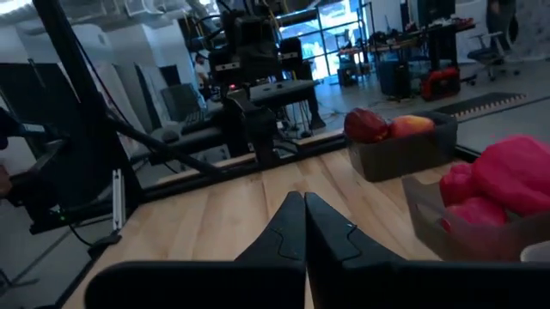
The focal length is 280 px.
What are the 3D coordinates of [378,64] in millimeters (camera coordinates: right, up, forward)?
(1558, 1420, 4300)

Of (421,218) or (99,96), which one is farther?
(99,96)

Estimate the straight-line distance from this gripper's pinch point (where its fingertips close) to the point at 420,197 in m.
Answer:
0.265

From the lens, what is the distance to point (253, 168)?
2.388ft

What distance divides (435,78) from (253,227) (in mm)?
4112

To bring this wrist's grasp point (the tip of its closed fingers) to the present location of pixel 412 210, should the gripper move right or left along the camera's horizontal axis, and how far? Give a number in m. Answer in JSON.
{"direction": "right", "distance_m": 0.162}

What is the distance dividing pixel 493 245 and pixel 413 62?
461.6cm

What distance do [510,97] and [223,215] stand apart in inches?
155.00

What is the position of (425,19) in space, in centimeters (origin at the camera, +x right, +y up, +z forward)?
(212.2, 197.0, 396.9)

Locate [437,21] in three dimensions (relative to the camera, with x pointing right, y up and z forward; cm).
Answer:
(230.2, 195.1, 397.9)

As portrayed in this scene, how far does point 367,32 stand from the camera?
4.468 meters

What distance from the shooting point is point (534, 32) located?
400.0cm

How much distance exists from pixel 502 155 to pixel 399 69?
4294 mm

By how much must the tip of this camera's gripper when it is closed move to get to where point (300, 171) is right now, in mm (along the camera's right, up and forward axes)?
(44, -16, 562)

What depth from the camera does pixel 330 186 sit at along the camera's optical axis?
559mm

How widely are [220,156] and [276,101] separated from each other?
11.76 inches

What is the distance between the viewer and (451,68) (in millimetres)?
3779

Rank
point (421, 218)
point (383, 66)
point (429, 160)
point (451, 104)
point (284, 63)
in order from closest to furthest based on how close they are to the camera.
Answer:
point (421, 218)
point (429, 160)
point (284, 63)
point (451, 104)
point (383, 66)

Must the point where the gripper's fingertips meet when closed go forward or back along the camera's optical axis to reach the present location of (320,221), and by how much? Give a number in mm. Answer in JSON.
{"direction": "back", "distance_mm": 29}

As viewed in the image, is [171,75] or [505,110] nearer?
[505,110]

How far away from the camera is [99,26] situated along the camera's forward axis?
13.228ft

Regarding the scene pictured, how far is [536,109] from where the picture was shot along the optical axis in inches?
109.58

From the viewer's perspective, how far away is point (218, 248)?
0.457 metres

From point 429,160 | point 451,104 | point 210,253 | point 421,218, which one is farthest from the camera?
point 451,104

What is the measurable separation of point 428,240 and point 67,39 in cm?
77.1

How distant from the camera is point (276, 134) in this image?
74.2cm

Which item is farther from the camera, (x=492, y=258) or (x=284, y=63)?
(x=284, y=63)
